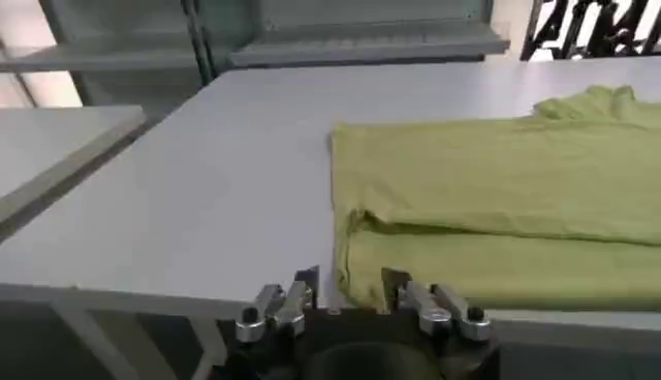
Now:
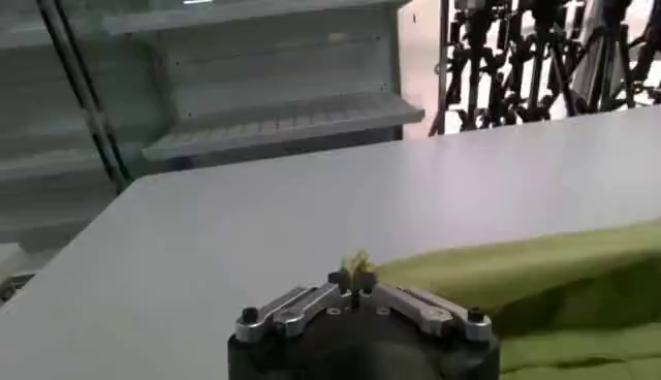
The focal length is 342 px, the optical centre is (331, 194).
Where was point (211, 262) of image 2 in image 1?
[280, 135]
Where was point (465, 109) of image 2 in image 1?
[560, 46]
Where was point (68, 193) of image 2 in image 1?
[167, 91]
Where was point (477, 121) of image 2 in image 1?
[573, 58]
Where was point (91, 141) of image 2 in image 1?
[190, 44]
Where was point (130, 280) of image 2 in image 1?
[220, 139]
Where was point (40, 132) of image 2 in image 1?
[148, 33]
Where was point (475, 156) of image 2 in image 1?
[541, 83]
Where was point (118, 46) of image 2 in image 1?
out of view
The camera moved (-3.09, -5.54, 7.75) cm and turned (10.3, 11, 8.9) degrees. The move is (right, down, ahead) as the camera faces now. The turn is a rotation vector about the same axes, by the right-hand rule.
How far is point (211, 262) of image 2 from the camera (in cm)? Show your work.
In image 1: (280, 135)
Lens distortion: small
Corrected for the turn = (280, 135) rotated by (-10.3, -11, -8.9) degrees = (207, 210)
Disparity in y = 210 − 262 = -52 px
Pixels from centre = 210 − 194 = 16 px
Depth = (focal length × move down − pixels from centre × move ahead) ÷ disparity = (342 × (-5.54) − 16 × 7.75) ÷ (-52) = (-1894.68 − 124) ÷ (-52) = -2018.68 ÷ (-52) = 38.8 cm
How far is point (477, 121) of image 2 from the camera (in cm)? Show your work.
In image 1: (573, 58)
Lens distortion: small
Corrected for the turn = (573, 58) rotated by (-10.3, -11, -8.9) degrees = (460, 109)
Disparity in x = 460 − 477 = -17 px
Pixels from centre = 460 − 331 = 129 px
Depth = (focal length × move right − pixels from centre × move ahead) ÷ disparity = (342 × (-3.09) − 129 × 7.75) ÷ (-17) = (-1056.78 − 999.75) ÷ (-17) = -2056.53 ÷ (-17) = 121.0 cm
